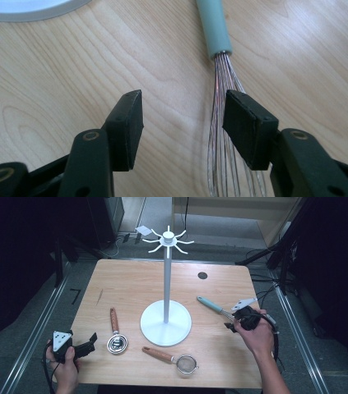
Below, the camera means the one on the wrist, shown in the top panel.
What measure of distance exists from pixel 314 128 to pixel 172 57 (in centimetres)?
16.7

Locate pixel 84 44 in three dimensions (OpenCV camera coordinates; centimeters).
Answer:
(-8.6, -5.2, 17.1)

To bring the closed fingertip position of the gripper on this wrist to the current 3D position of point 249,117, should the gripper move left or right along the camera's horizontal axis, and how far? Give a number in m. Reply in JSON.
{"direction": "right", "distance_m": 0.025}

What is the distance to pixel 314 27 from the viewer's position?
0.699 feet

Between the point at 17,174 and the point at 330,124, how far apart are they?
0.26m

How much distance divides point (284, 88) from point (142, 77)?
152mm

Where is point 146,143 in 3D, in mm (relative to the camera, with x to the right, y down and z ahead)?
(-24, 40, 161)

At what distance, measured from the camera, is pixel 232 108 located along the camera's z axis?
0.09 meters

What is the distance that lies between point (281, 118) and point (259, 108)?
0.414ft

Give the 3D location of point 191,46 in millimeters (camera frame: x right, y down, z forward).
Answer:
(19, -54, 186)

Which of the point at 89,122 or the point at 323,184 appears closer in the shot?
the point at 323,184

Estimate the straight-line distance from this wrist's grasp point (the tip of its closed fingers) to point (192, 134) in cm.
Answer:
6.3

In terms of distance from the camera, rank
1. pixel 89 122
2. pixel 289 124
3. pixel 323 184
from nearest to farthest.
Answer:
pixel 323 184 < pixel 89 122 < pixel 289 124

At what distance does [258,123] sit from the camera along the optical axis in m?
0.07

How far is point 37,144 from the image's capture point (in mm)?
149

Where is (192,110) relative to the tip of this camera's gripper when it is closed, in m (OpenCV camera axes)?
(0.009, 0.005, 0.060)

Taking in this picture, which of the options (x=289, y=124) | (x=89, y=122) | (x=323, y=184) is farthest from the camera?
(x=289, y=124)

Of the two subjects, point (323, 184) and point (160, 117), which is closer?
point (323, 184)

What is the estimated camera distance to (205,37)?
17.6 centimetres

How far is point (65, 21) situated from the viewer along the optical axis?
17.3 cm

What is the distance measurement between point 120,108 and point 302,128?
0.19 m

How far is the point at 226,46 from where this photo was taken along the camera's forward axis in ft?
0.53

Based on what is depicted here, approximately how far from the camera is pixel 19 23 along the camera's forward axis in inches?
6.53

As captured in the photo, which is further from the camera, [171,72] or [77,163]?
[171,72]

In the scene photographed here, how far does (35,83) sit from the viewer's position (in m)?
0.16

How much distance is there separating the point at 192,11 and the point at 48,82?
0.16m

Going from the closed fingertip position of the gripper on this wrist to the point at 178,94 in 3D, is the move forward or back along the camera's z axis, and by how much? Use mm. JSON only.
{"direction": "forward", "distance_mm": 61}
